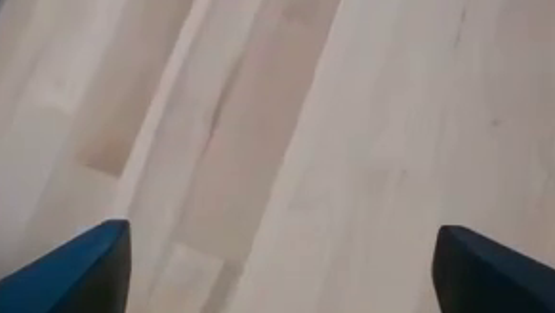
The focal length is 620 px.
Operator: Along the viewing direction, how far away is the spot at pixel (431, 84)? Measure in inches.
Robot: The spot at pixel (431, 84) sits about 14.5 in away.
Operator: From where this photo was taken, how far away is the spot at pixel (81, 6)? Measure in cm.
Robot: I'd estimate 42.1 cm.
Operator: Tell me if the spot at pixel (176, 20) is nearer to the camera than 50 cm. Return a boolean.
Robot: true
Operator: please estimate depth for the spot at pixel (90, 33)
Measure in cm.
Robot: About 41.4 cm from the camera.
